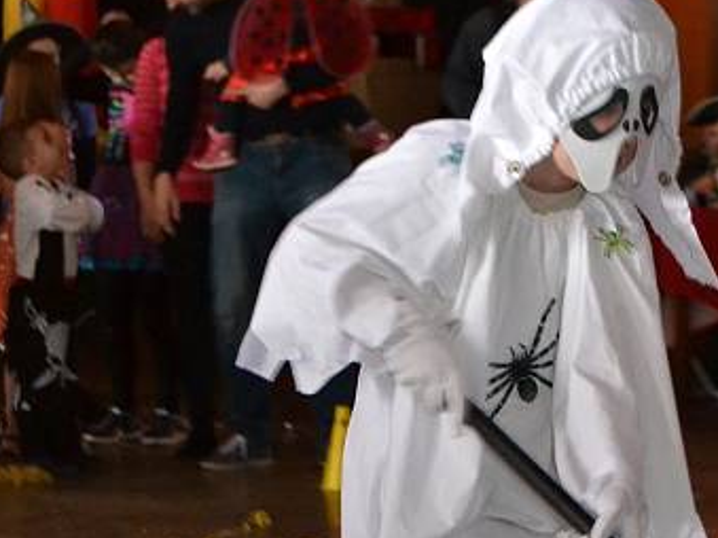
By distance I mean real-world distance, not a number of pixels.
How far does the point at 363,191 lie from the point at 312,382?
254mm

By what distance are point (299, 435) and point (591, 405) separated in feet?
15.9

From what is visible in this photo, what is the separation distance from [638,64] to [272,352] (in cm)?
61

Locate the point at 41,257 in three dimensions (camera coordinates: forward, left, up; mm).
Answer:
(6701, 940, 34)

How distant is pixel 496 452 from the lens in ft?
9.07

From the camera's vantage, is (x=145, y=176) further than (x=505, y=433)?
Yes

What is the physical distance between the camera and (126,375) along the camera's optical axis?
7848 mm

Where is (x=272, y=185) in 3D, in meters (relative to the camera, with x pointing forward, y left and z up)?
(6.57, 0.25, 0.24)

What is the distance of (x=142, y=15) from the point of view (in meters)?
11.7

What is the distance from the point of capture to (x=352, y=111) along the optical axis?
663 centimetres

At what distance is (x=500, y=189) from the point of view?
113 inches

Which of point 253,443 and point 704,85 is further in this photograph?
point 704,85

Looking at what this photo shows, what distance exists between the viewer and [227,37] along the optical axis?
22.6 feet

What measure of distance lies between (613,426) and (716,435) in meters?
5.13

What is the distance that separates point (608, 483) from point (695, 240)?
0.42 metres

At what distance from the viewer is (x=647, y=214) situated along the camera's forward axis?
9.86 ft

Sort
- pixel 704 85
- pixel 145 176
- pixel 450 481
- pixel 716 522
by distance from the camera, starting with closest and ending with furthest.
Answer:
pixel 450 481 → pixel 716 522 → pixel 145 176 → pixel 704 85

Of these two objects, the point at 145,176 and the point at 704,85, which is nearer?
the point at 145,176

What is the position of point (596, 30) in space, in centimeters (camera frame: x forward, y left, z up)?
(283, -29, 30)

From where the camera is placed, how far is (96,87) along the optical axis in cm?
840

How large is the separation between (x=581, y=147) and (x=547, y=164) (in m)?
0.08

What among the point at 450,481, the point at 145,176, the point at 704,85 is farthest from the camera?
the point at 704,85

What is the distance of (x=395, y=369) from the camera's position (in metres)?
2.74
